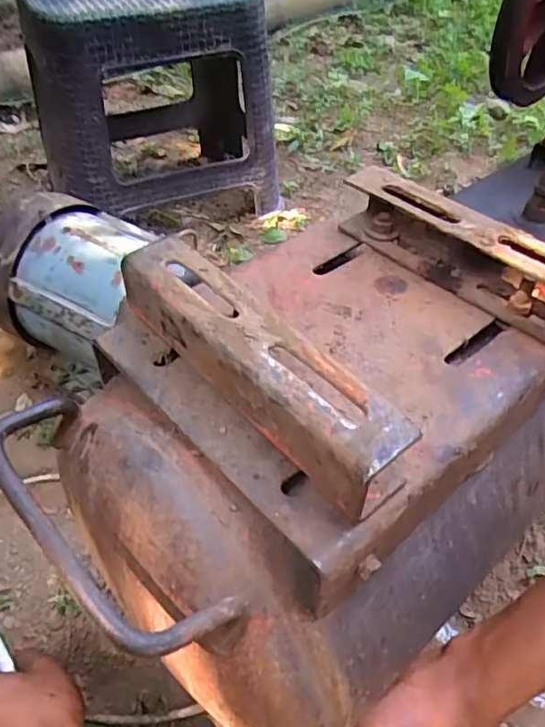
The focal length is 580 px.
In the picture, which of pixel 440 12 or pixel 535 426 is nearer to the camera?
pixel 535 426

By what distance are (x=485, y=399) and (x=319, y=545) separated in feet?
0.37

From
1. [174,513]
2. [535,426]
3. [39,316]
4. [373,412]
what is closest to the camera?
[373,412]

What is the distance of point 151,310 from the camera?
28.2 centimetres

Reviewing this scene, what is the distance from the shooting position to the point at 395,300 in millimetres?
324

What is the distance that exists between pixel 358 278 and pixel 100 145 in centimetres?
51.6

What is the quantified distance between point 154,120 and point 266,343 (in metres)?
0.82

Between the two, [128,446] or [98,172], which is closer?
[128,446]

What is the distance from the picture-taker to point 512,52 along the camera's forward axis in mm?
453

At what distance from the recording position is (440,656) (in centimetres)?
36.3

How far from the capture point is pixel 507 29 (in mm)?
436

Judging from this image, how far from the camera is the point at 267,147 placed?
830 millimetres

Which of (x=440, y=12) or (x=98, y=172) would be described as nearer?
(x=98, y=172)

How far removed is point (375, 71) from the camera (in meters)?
1.31

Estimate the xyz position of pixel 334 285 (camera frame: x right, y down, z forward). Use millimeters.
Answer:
(36, -45, 333)

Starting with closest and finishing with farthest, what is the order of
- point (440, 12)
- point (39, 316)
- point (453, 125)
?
point (39, 316) → point (453, 125) → point (440, 12)

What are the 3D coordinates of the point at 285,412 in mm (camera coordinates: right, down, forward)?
(5, 19, 226)

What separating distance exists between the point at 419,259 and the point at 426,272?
0.50 inches

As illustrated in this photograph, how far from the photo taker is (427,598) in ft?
0.93

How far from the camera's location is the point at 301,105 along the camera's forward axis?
3.856ft

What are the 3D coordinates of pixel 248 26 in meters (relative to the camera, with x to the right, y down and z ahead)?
(-0.028, -0.404, 0.710)

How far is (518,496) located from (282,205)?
0.70 meters

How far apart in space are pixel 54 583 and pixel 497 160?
40.04 inches
